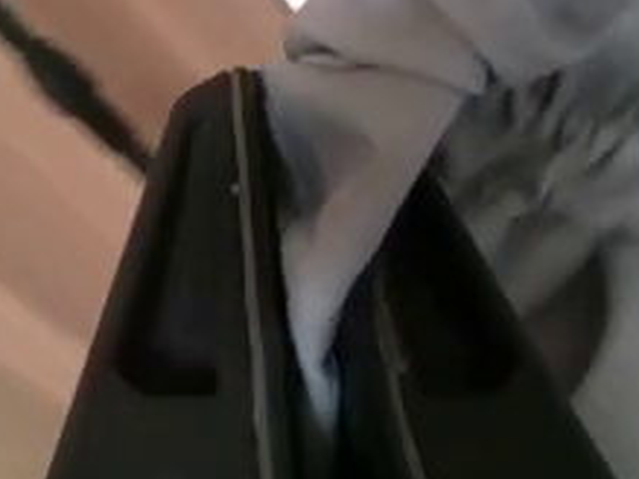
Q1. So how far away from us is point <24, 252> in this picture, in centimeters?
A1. That's 92.4 centimeters.

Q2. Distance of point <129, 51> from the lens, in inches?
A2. I'd say 33.5 inches.

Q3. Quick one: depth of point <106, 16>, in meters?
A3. Maybe 0.822 meters.

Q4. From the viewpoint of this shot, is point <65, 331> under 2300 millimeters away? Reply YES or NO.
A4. YES

